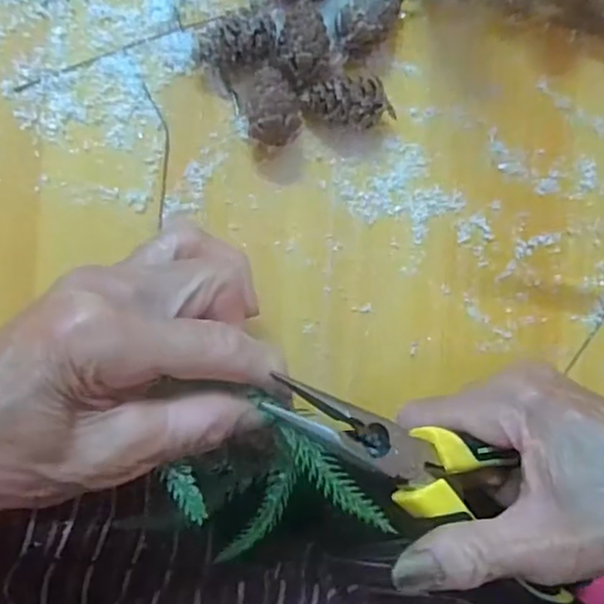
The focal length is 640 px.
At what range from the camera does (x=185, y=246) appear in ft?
0.756

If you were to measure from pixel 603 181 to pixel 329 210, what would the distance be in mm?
144

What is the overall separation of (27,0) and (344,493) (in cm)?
23.4

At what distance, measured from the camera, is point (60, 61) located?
0.268 metres

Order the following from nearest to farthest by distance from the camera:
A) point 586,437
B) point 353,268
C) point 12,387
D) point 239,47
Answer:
point 12,387 → point 586,437 → point 239,47 → point 353,268

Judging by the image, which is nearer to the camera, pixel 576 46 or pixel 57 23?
pixel 57 23

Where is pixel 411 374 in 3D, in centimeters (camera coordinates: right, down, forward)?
(5.1, 3.5, 30.1)

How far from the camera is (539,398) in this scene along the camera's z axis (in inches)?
9.41

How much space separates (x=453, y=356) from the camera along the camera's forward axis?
0.999 feet

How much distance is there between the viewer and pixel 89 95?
0.887 ft

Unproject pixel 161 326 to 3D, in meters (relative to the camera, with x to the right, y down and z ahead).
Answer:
(-0.043, 0.008, 0.193)

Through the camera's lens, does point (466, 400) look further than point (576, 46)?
No

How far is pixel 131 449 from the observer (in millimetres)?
196

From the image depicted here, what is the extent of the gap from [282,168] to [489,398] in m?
0.133

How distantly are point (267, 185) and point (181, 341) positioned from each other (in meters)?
0.115

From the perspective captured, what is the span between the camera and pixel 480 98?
1.024 ft

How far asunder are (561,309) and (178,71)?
8.38 inches

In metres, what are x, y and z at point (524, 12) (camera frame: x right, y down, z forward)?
(0.108, -0.141, 0.320)

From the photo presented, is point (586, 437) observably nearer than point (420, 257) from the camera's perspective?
Yes

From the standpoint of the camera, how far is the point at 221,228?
28.1 centimetres

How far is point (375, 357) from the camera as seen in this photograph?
0.297 meters

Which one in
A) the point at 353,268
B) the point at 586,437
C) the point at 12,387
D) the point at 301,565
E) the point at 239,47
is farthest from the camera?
the point at 301,565

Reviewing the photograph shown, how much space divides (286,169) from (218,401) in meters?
0.123
